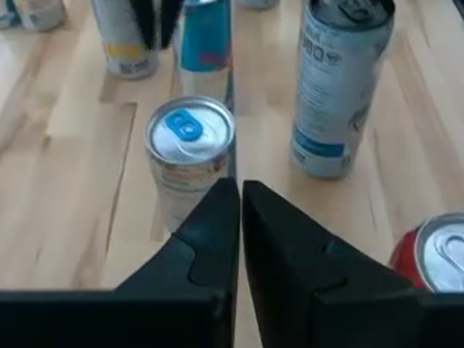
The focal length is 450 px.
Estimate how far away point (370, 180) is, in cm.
37.7
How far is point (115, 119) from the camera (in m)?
0.449
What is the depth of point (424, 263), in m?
0.204
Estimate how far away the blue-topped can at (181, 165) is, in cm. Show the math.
Actual size ≈ 4.5 cm
Opposite edges: (149, 165), (228, 165)
Size in the image = 228 - 149 = 79 px
Distance = focal length × actual size / size in the image = 450 × 4.5 / 79 = 25.6 cm
